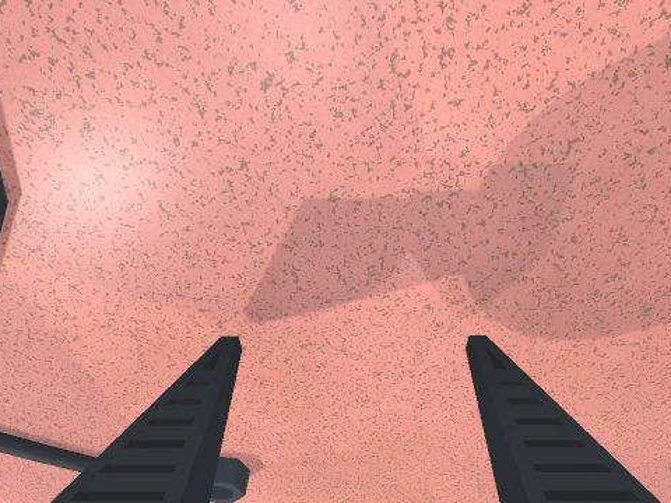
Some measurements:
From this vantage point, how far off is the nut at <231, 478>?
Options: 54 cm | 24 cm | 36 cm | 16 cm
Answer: 16 cm
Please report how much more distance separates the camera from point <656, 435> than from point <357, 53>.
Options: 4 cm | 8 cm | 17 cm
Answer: 8 cm
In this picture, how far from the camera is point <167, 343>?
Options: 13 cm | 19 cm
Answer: 13 cm
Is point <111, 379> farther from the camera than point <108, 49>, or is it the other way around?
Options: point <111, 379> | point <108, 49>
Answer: point <111, 379>
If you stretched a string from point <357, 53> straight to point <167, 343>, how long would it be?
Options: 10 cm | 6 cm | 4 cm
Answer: 10 cm
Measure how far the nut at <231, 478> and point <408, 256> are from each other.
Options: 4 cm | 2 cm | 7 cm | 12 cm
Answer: 12 cm
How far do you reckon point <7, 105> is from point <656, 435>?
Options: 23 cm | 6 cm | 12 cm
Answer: 23 cm
